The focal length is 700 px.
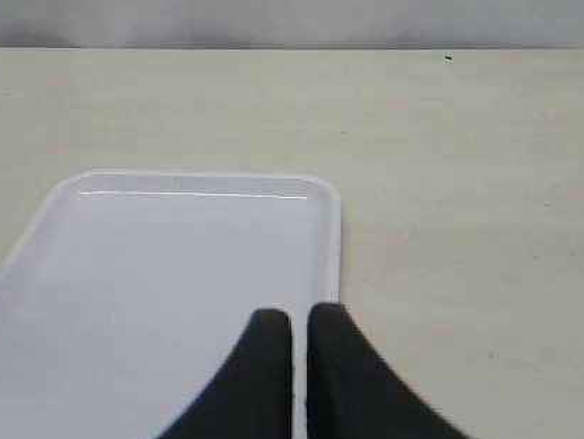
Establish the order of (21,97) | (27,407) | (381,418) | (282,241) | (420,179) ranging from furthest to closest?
(21,97)
(420,179)
(282,241)
(27,407)
(381,418)

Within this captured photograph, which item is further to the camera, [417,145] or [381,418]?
[417,145]

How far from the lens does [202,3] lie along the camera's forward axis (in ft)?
2.211

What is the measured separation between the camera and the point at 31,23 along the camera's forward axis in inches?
27.71

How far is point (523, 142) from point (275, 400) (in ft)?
1.605

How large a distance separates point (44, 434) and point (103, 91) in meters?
0.375

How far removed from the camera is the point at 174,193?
47.9cm

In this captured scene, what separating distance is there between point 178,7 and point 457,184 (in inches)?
13.77

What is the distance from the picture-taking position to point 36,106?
602mm

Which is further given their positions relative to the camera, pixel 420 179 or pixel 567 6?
pixel 567 6

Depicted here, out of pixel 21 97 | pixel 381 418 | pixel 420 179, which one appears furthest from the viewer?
pixel 21 97

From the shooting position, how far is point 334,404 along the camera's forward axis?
0.276ft

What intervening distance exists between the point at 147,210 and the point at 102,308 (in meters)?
0.094

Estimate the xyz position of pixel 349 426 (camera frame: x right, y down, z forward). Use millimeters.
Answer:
(6, 23, 78)

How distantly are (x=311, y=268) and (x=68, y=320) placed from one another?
0.140 m

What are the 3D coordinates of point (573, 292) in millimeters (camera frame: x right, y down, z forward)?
(155, 40, 395)

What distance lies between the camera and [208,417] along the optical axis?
3.15 inches

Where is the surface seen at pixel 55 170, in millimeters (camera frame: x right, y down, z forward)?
(-175, -36, 512)

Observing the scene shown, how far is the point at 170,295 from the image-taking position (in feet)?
1.295

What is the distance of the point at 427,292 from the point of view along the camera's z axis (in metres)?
0.395

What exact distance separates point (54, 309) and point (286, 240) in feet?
0.467

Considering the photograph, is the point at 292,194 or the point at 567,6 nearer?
the point at 292,194

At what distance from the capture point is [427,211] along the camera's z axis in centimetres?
45.9
